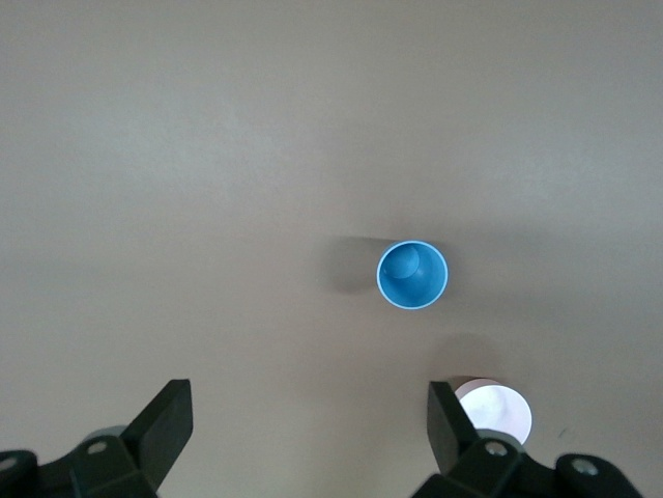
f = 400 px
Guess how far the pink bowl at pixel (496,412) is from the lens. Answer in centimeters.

58.6 centimeters

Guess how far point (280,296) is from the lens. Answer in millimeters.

584 millimeters

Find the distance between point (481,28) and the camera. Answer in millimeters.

526 millimeters

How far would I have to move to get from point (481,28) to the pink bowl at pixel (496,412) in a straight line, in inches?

21.1 inches

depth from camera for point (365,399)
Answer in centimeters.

61.1 centimeters

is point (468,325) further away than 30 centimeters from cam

yes

